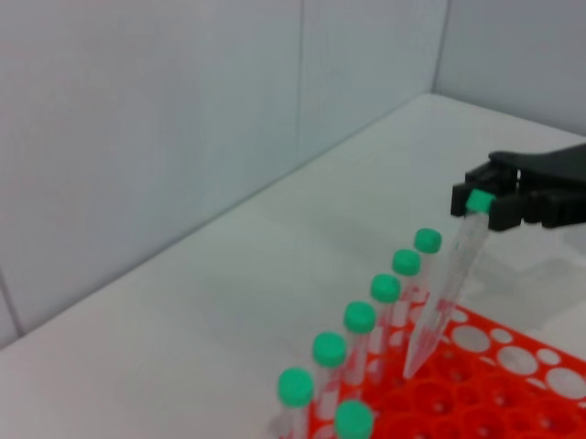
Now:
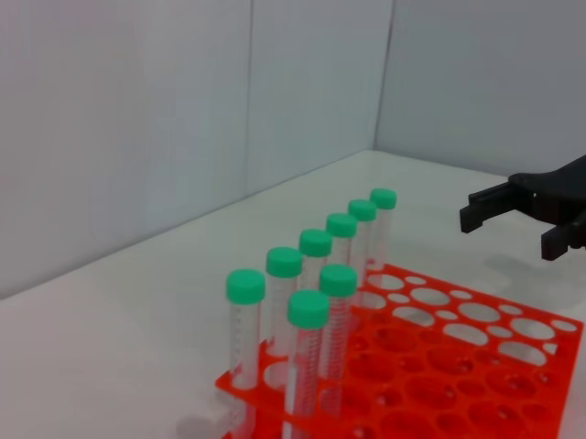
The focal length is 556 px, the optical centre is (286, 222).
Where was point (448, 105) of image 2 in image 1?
[517, 50]
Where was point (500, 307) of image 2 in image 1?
[537, 352]
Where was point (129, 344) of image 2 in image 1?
[193, 362]
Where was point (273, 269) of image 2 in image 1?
[319, 360]
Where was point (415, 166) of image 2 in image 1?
[475, 117]
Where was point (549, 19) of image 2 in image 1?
out of view
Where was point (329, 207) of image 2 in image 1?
[380, 181]
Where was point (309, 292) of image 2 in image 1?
[350, 405]
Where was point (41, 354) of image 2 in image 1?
[119, 373]
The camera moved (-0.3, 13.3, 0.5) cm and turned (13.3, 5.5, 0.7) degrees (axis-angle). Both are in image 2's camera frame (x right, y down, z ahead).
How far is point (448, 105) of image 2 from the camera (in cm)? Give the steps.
Match in image 1: (517, 50)
Lens distortion: small
Without the rotation = (517, 50) rotated by (-13.3, -5.5, -0.7) degrees = (447, 185)
Disparity in y = 185 − 105 = 80 px
Pixels from centre = 185 − 222 = -37 px
Depth = (focal length × move down − pixels from centre × move ahead) ÷ disparity = (556 × 13.3 − (-37) × 0.5) ÷ 80 = (7394.8 − (-18.5)) ÷ 80 = 7413.3 ÷ 80 = 92.7 cm
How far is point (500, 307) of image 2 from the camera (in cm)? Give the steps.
Match in image 1: (537, 352)
Lens distortion: small
Without the rotation = (537, 352) rotated by (-13.3, -5.5, -0.7) degrees = (495, 487)
Disparity in y = 487 − 307 = 180 px
Pixels from centre = 487 − 222 = 265 px
Depth = (focal length × move down − pixels from centre × move ahead) ÷ disparity = (556 × 13.3 − 265 × 0.5) ÷ 180 = (7394.8 − 132.5) ÷ 180 = 7262.3 ÷ 180 = 40.3 cm
